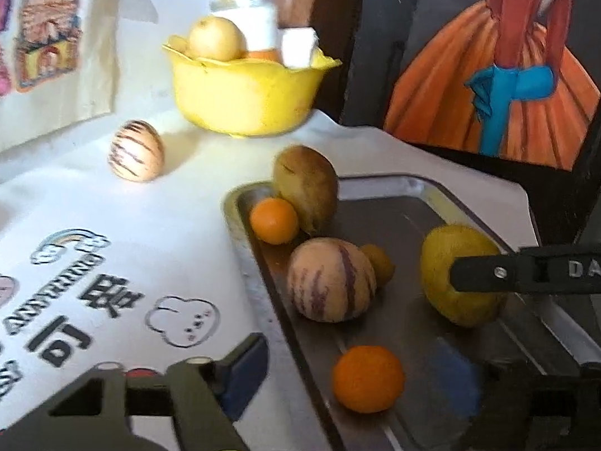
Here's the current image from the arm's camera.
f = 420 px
If a robot cleared objects in order of distance from the camera, farthest first, would the orange near (x=368, y=379) be cleared before the brown mango?

no

A curtain drawn sideways across the camera's view hides the brown mango sooner than the striped melon. Was it drawn from the right or left?

right

If the photo is cropped starting at the upper edge, would the striped melon be removed before the orange near (x=368, y=379)?

yes

Tracing a straight line with your finger from the striped melon toward the orange near (x=368, y=379), do you move right or left?

right

If you push the metal tray near (x=402, y=193) toward the centre of the photo, on which side of it are you, right or left?

right

